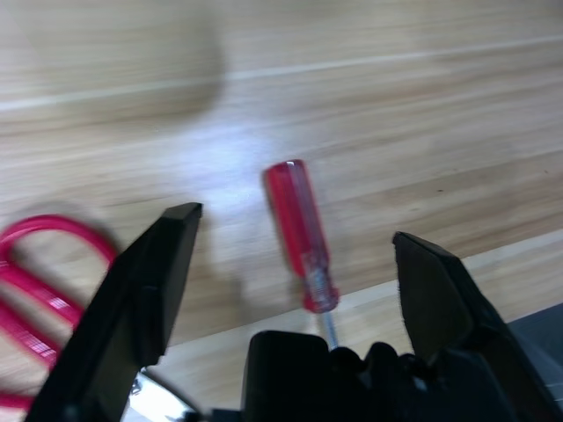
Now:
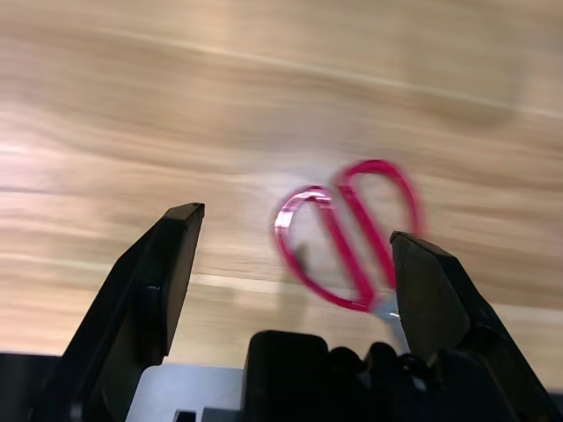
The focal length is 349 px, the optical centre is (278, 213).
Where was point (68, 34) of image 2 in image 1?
out of view
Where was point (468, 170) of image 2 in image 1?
hidden
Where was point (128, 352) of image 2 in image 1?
on the gripper
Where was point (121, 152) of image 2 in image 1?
out of view
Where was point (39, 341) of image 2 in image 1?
out of view
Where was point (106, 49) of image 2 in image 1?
out of view
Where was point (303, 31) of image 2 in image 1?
out of view
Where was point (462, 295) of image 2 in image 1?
on the gripper
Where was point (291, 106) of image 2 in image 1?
out of view
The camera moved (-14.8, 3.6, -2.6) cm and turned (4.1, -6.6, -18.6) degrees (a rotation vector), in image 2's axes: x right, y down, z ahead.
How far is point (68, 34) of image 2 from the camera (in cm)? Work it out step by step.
In image 1: out of view, so can't triangulate
Depth by eye ≈ 20.5 cm
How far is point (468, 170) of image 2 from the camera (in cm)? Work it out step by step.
In image 1: hidden, so can't triangulate
Depth by eye ≈ 21.8 cm
